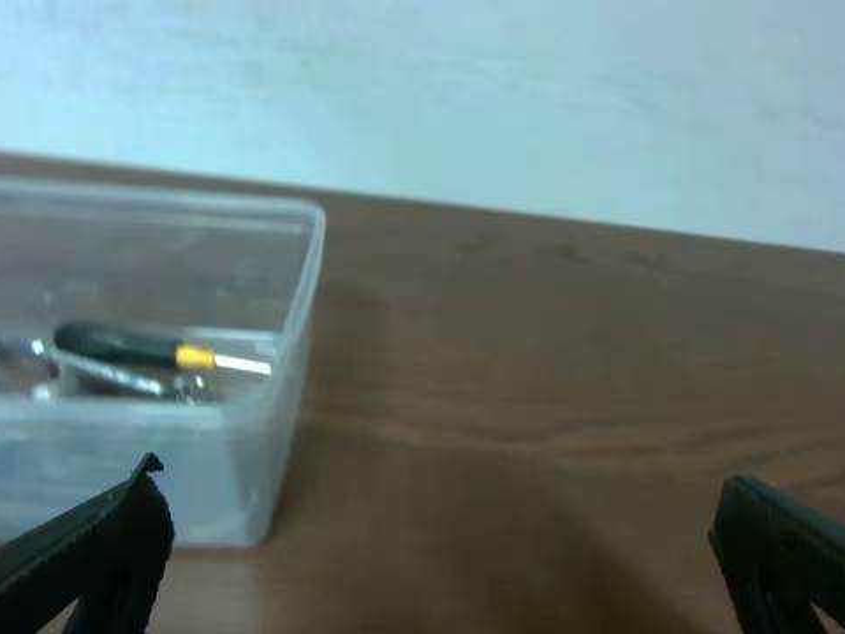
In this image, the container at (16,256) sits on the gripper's left.
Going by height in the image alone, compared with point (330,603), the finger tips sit higher.
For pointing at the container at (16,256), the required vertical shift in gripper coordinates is down.
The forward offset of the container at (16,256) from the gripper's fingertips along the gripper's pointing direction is 28.1 cm.
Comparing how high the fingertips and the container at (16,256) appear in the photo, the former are lower.
